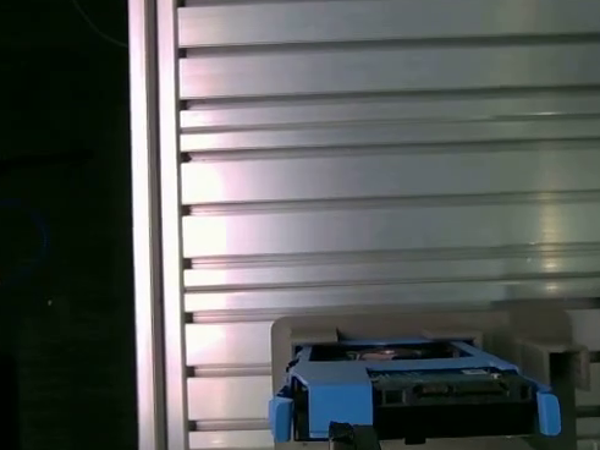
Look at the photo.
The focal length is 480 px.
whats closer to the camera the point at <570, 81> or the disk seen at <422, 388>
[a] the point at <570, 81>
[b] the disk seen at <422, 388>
[b] the disk seen at <422, 388>
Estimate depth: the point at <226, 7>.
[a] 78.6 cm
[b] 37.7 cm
[b] 37.7 cm
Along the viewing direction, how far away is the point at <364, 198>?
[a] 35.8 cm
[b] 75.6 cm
[a] 35.8 cm
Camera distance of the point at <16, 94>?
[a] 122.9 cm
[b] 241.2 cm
[a] 122.9 cm
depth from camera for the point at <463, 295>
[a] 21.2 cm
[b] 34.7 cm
[b] 34.7 cm
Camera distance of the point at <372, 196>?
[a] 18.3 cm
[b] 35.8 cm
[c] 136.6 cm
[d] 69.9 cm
[b] 35.8 cm
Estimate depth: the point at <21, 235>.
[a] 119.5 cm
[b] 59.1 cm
[a] 119.5 cm
